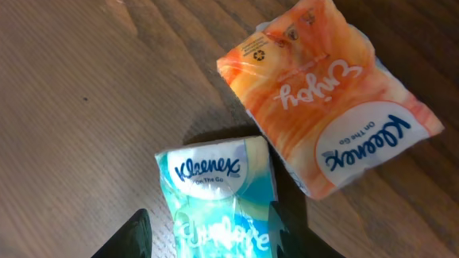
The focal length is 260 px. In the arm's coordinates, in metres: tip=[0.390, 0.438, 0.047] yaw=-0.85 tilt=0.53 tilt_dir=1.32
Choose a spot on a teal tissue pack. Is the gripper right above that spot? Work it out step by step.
Teal tissue pack: at (224, 210)
Going straight down, the gripper lands at: (216, 212)
Gap right in the image ≈ 0.003 m
Gap up in the image ≈ 0.002 m
Image right, in the arm's axes = (cos(yaw), sin(yaw)) = (cos(-0.85), sin(-0.85)) = (0.660, -0.751)
Image up, in the arm's axes = (-sin(yaw), cos(yaw)) = (0.751, 0.660)
Move = gap right × image right + gap up × image up = 0.003 × (0.660, -0.751) + 0.002 × (0.751, 0.660) = (0.003, -0.001) m
Goal = tip + move = (0.390, 0.438) + (0.003, -0.001) = (0.393, 0.437) m
Length of the move = √(0.003² + (-0.001)²) = 0.003 m
Lined up (within 0.02 m)? 0.003 < 0.02, so yes
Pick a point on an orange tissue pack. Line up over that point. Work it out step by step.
Orange tissue pack: at (328, 95)
Going straight down, the gripper lands at: (216, 212)
Gap right in the image ≈ 0.044 m
Gap up in the image ≈ 0.050 m
Image right, in the arm's axes = (cos(yaw), sin(yaw)) = (cos(-0.85), sin(-0.85)) = (0.660, -0.751)
Image up, in the arm's axes = (-sin(yaw), cos(yaw)) = (0.751, 0.660)
Move = gap right × image right + gap up × image up = 0.044 × (0.660, -0.751) + 0.050 × (0.751, 0.660) = (0.067, 0.000) m
Goal = tip + move = (0.390, 0.438) + (0.067, 0.000) = (0.457, 0.438) m
Length of the move = √(0.067² + 0.000²) = 0.067 m
Lined up before moving (within 0.02 m)? 0.067 ≥ 0.02, so no
